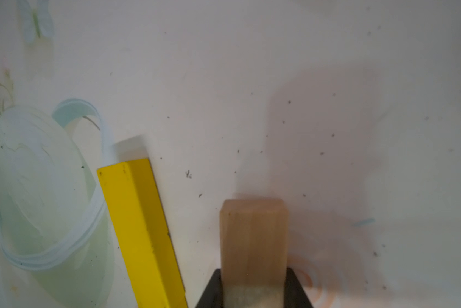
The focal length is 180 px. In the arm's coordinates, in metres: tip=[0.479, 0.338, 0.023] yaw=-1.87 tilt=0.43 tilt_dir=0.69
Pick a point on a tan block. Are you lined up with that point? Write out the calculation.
Tan block: at (253, 240)
Going straight down, the gripper lands at: (253, 275)
Error right in the image ≈ 0.003 m
Error up in the image ≈ 0.026 m
Image right, in the arm's axes = (cos(yaw), sin(yaw)) = (cos(-1.87), sin(-1.87)) = (-0.295, -0.956)
Image up, in the arm's axes = (-sin(yaw), cos(yaw)) = (0.956, -0.295)
Move = error right × image right + error up × image up = 0.003 × (-0.295, -0.956) + 0.026 × (0.956, -0.295) = (0.024, -0.011) m
Target = tip + move = (0.479, 0.338) + (0.024, -0.011) = (0.503, 0.327) m
Distance to move = √(0.024² + (-0.011)²) = 0.026 m
Lined up (within 0.02 m)? 0.026 ≥ 0.02, so no
